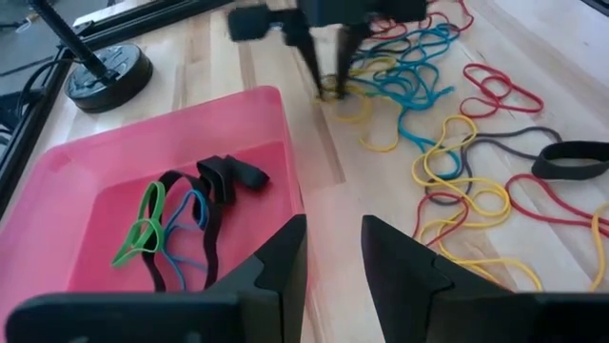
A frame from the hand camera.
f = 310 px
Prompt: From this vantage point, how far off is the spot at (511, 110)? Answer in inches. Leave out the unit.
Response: 11.3

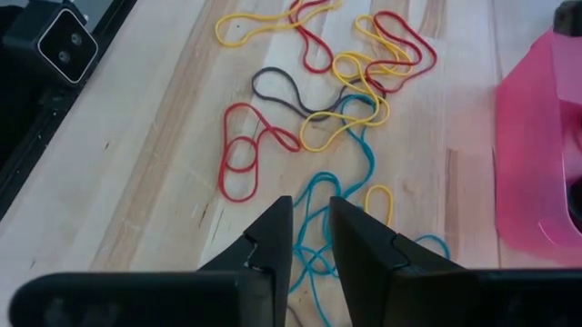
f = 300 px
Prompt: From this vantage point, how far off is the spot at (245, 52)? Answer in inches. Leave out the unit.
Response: 11.0

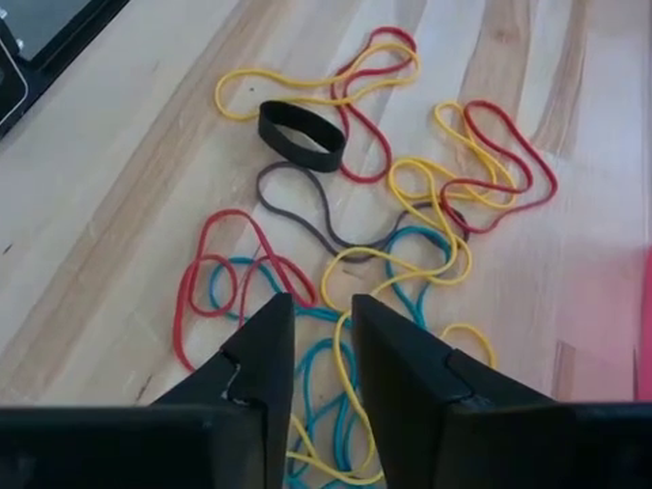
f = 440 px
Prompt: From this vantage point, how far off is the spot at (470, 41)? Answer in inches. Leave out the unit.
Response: 13.3

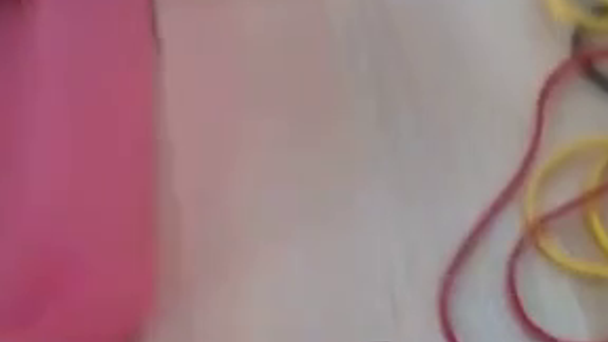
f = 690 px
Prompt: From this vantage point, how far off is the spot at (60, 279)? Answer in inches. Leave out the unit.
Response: 6.4

